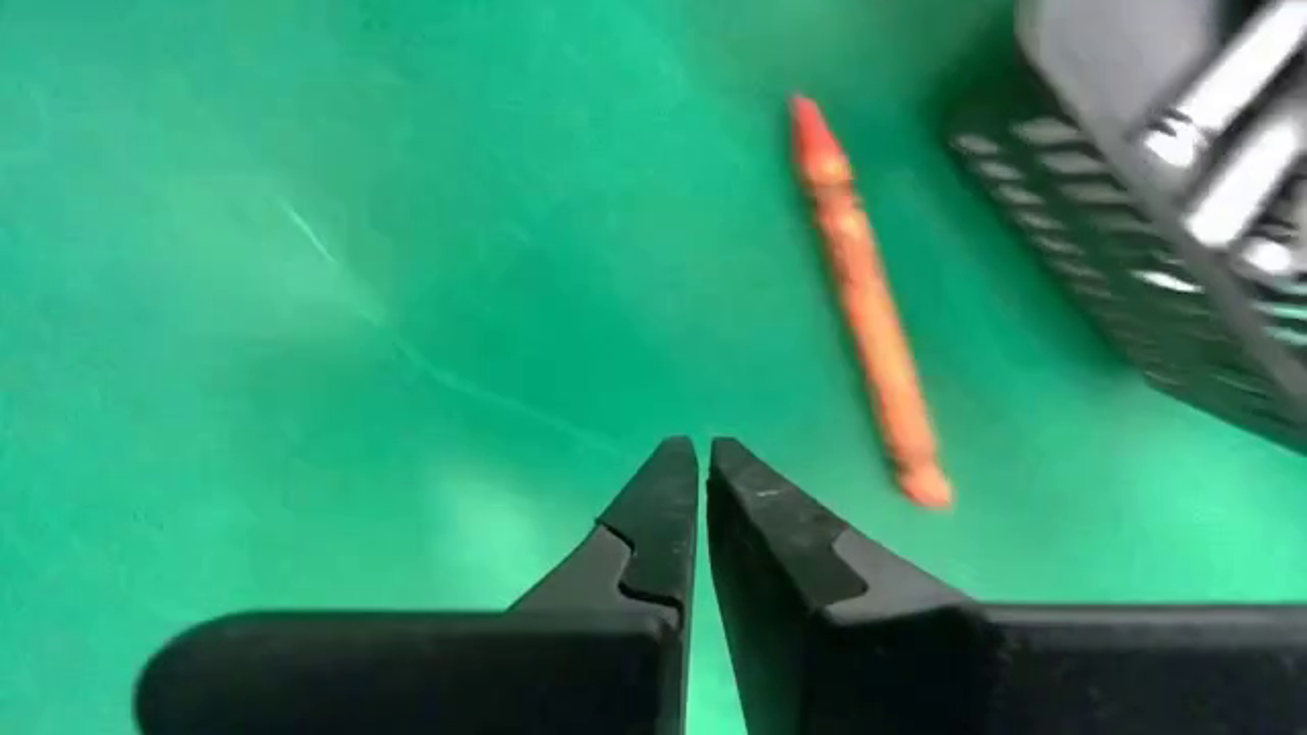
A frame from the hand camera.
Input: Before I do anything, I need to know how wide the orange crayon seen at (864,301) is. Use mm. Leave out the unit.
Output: 11
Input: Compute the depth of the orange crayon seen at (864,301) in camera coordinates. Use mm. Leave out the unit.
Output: 143
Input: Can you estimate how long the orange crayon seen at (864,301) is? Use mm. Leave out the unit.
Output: 96
